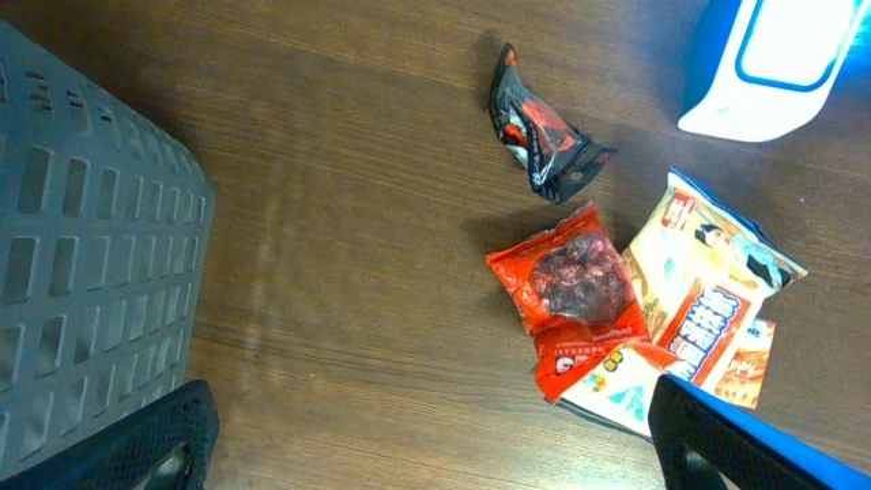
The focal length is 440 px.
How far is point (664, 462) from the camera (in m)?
0.091
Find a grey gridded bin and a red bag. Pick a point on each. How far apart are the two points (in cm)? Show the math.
Grey gridded bin: at (106, 195), depth ~ 22.1 cm
Red bag: at (564, 272), depth ~ 35.5 cm
Difference across the image ~ 27.3 cm
Depth difference = 35.5 - 22.1 = 13.4 cm
Straight-line distance = sqrt(difference across the image**2 + depth difference**2) = sqrt(27.3**2 + 13.4**2) = 30.4 cm
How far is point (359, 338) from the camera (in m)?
0.391
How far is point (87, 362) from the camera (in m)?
0.228
